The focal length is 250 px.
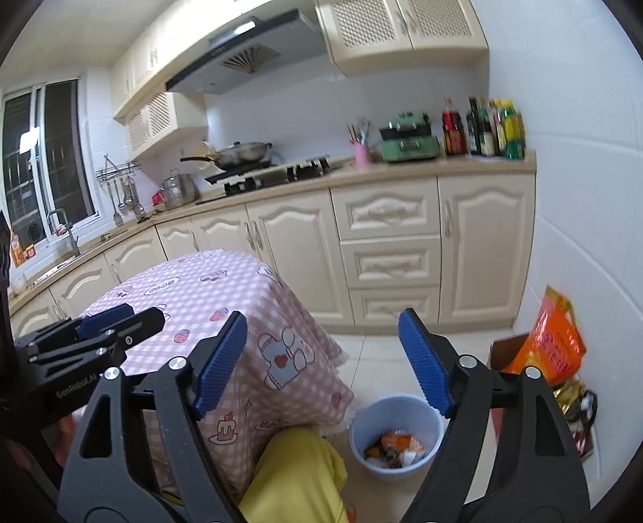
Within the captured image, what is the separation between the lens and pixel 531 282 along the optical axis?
74.0cm

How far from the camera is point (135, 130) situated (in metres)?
1.444

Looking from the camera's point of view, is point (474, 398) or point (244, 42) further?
point (244, 42)

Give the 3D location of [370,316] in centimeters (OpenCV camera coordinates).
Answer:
(22.1, 31.8, 111.8)

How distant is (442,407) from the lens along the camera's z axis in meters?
0.061

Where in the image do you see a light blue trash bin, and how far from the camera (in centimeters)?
(396, 437), 59.6 centimeters

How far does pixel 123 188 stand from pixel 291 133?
1493 mm

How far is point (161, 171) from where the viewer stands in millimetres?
1900

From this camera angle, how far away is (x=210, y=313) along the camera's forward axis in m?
0.336

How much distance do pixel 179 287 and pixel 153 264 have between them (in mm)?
1197

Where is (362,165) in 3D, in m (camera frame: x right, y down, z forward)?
(0.190, -0.395, 1.145)

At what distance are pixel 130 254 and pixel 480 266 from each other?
1.829 m

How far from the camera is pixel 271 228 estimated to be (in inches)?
42.63

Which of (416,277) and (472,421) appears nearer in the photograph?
(472,421)

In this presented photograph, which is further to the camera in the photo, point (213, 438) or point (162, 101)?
point (162, 101)

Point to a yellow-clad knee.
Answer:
(297,475)

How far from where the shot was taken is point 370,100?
3.966ft

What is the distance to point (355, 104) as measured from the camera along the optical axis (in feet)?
4.077

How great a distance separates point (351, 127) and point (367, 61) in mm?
405
